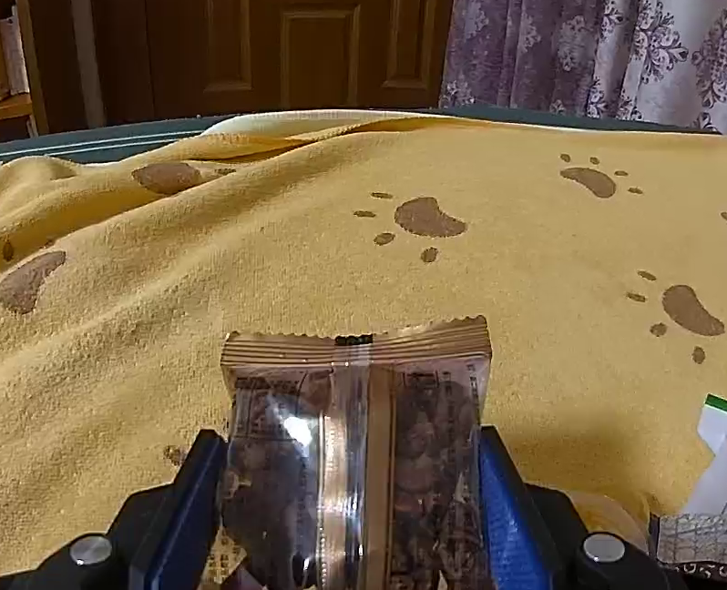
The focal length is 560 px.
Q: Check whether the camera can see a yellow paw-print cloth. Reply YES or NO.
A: YES
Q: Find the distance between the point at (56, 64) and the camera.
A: 963 millimetres
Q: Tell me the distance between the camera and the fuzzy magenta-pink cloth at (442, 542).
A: I'd need a view that shows the fuzzy magenta-pink cloth, and this one doesn't.
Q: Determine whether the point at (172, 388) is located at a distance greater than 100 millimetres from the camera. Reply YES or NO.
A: YES
